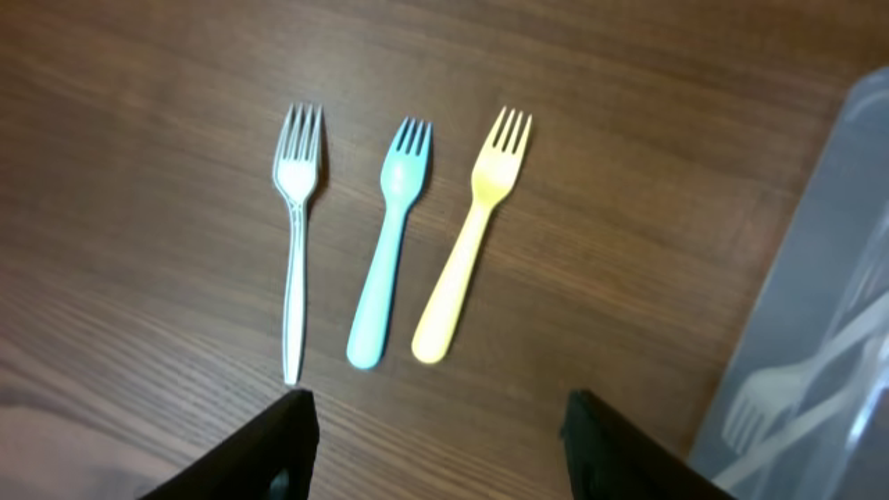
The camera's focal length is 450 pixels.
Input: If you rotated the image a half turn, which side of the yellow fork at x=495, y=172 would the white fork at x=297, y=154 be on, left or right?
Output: Right
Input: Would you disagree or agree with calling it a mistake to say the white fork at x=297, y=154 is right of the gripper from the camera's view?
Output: Agree
